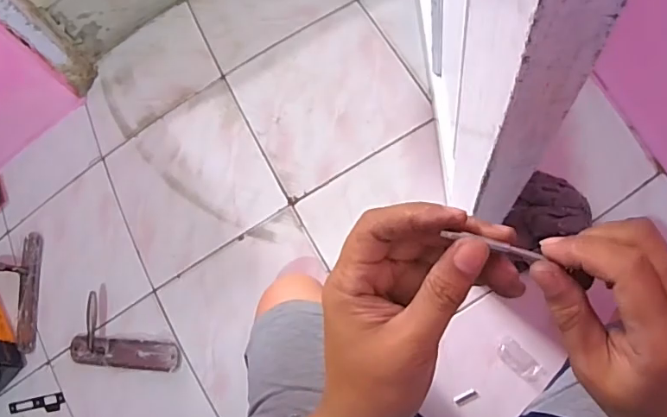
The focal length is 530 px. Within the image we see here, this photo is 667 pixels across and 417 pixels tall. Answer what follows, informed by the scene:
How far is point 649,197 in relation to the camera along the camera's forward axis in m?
0.781

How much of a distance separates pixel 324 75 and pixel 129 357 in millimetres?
618

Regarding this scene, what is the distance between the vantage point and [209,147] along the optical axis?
96.3cm

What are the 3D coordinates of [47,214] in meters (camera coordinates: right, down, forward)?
(-0.602, 0.015, 0.995)

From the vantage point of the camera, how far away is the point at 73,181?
1.001 m

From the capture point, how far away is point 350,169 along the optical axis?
90.0 centimetres

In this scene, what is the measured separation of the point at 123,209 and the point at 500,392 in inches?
29.37

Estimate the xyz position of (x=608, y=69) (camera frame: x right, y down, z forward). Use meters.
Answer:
(0.471, -0.245, 0.813)

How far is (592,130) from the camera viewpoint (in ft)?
2.712

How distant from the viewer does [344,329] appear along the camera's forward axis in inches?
10.40

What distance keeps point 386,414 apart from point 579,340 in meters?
0.106

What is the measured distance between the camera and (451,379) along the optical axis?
783 millimetres

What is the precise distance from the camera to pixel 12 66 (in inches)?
34.00

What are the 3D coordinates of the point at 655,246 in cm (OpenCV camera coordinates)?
(14.6, 1.8, 21.1)

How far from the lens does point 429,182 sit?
84.6 centimetres

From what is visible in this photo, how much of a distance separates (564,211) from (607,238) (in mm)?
605
